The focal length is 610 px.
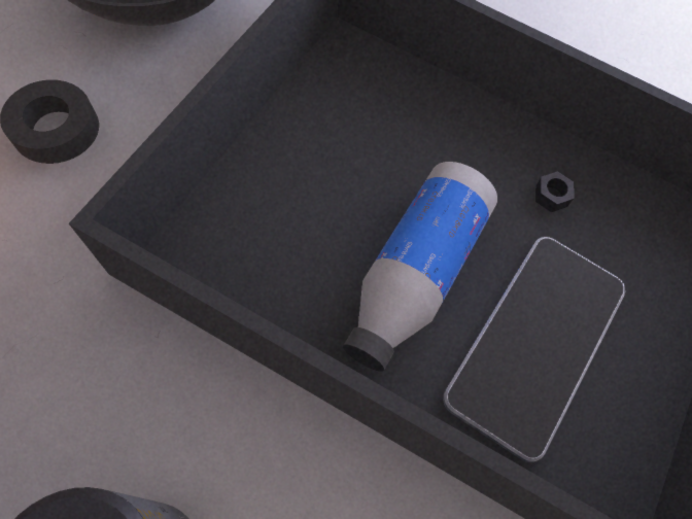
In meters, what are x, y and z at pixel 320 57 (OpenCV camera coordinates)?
(-0.021, -0.170, 0.518)

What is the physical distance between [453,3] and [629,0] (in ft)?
0.747

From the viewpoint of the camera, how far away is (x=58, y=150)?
0.457 meters

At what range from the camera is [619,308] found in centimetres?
43.4

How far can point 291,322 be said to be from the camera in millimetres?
420

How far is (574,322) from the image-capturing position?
0.419 meters

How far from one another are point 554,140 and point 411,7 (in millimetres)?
157

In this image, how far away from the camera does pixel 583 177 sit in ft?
1.573

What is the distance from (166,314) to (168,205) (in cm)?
7.7

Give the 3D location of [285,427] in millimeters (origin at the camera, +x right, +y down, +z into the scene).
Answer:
(-38, 108, 394)

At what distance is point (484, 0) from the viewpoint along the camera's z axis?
0.559m

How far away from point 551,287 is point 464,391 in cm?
10.1

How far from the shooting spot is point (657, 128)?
1.462 feet

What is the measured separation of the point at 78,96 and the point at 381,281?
27.4 cm

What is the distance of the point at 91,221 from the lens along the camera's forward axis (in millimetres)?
366

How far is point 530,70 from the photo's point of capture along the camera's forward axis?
0.468 metres

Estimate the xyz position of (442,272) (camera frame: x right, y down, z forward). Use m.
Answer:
(0.062, 0.008, 0.389)
